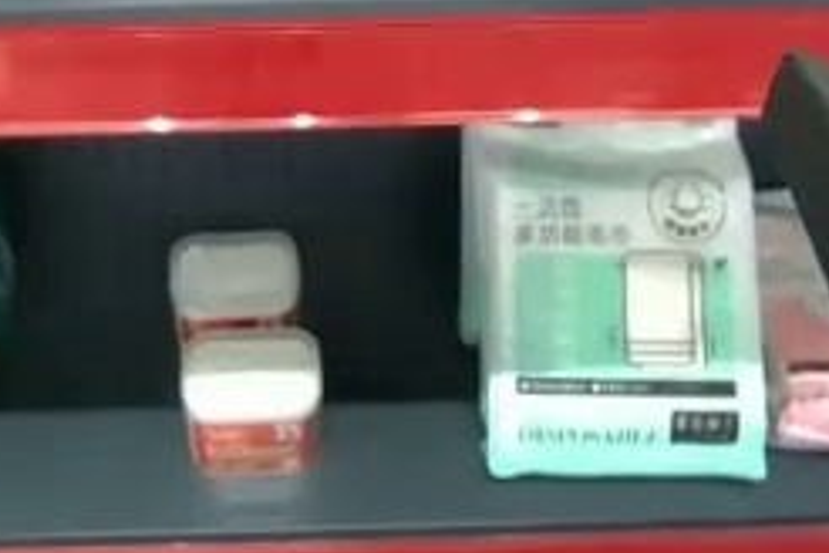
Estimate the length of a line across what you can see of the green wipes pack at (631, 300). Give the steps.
Actual size ≈ 18.3 cm
Edge pixels: (466, 300), (756, 300)
Size in pixels = 756 - 466 = 290 px
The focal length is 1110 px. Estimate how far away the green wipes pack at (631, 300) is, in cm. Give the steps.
Distance from the camera = focal length * actual size / size in pixels = 1110 * 18.3 / 290 = 70.0 cm
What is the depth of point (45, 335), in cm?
78.8
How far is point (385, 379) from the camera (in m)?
0.752
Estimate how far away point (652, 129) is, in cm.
71.7
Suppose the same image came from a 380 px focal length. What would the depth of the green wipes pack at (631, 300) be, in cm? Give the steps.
Distance from the camera = focal length * actual size / size in pixels = 380 * 18.3 / 290 = 24.0 cm
